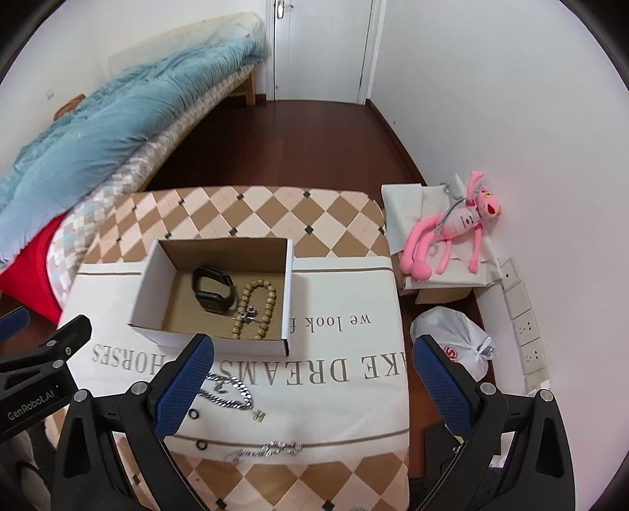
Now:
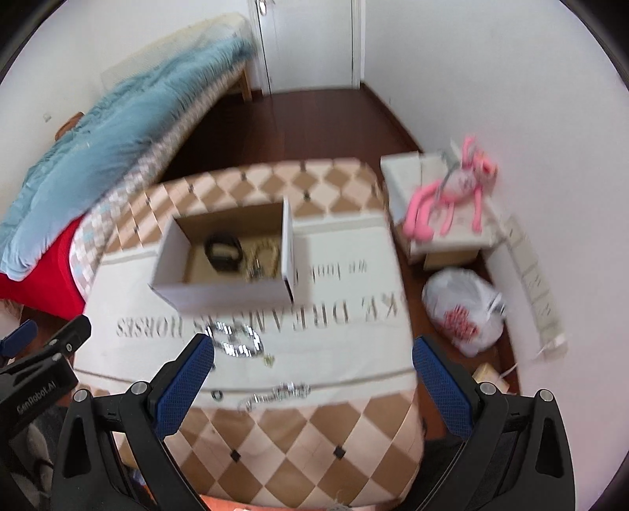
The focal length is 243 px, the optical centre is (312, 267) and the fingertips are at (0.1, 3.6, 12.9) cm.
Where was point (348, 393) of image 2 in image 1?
[341, 453]
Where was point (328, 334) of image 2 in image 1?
[324, 391]
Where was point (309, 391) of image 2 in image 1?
[300, 449]
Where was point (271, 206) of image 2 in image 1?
[270, 241]
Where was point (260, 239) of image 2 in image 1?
[254, 277]
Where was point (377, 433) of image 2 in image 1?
[367, 489]
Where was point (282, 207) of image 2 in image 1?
[285, 249]
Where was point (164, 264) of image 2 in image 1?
[145, 296]
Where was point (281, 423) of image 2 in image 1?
[270, 478]
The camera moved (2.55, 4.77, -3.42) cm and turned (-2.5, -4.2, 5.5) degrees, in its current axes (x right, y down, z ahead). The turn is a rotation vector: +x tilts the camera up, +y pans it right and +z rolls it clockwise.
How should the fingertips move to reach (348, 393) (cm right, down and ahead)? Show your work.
In image 1: (341, 453)
Lens distortion: too large to triangulate
Depth by eye ~ 25.0 cm
Right of the camera ~ 4.2 cm
Down from the camera ~ 14.4 cm
Offset = (right, down, depth) - fingertips = (4.2, 14.4, 25.0) - (0.1, 3.6, 12.9) = (4.1, 10.8, 12.1) cm
Between the fingers? no
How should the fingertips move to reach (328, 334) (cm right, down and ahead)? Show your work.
In image 1: (324, 391)
Lens distortion: too large to triangulate
Depth by eye ~ 28.8 cm
Right of the camera ~ 2.0 cm
Down from the camera ~ 8.1 cm
Offset = (right, down, depth) - fingertips = (2.0, 8.1, 28.8) - (0.1, 3.6, 12.9) = (1.9, 4.5, 15.9) cm
Between the fingers? no
